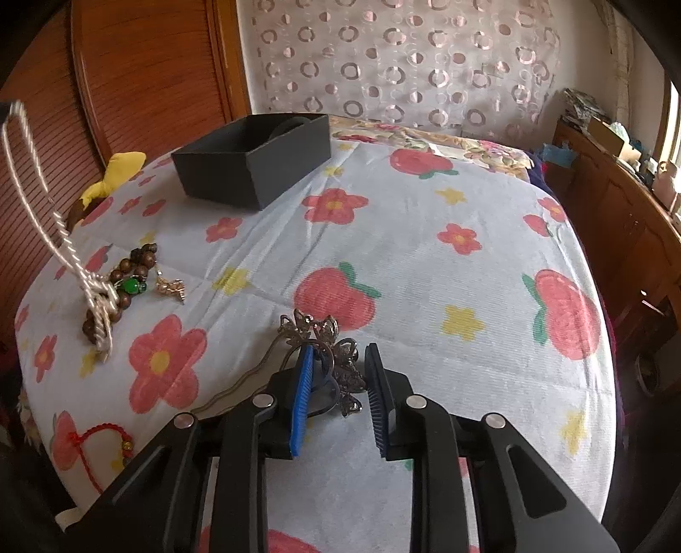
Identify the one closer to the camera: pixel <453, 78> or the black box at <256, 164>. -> The black box at <256, 164>
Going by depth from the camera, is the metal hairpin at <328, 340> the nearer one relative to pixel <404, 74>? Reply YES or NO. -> YES
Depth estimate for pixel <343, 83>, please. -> 1558 millimetres
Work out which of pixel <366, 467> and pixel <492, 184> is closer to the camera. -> Pixel <366, 467>
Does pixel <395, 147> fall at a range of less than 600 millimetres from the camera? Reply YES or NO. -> YES
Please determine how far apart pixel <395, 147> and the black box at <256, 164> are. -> 203 millimetres
